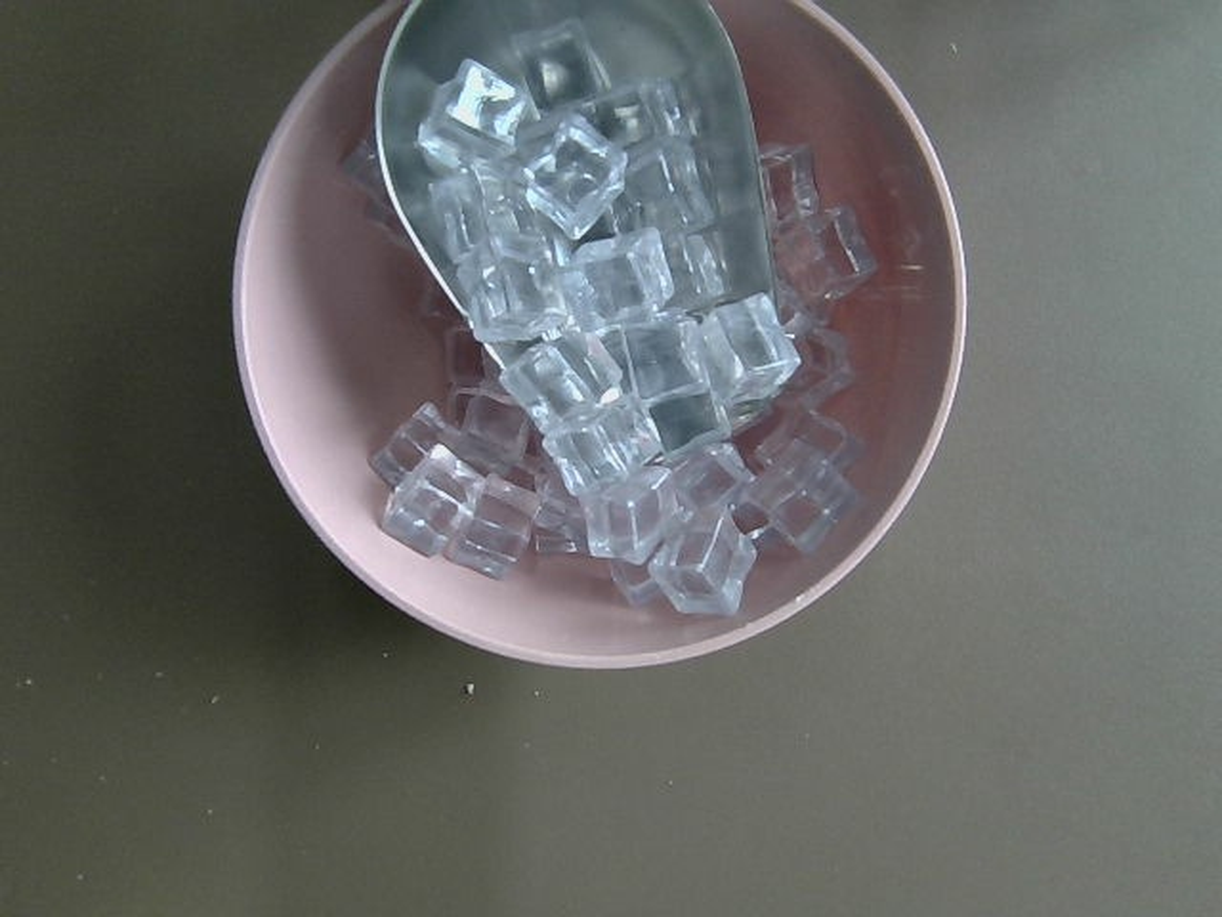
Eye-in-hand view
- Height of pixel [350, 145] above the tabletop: 7.3 centimetres
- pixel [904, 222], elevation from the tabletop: 7.8 centimetres
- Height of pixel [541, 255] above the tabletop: 9.2 centimetres
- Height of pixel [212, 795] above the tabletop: 0.0 centimetres
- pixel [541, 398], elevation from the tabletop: 8.7 centimetres
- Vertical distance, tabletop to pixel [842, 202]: 5.5 centimetres
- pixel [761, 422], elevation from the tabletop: 6.0 centimetres
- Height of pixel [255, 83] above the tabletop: 0.0 centimetres
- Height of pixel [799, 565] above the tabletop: 8.2 centimetres
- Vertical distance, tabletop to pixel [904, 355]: 7.2 centimetres
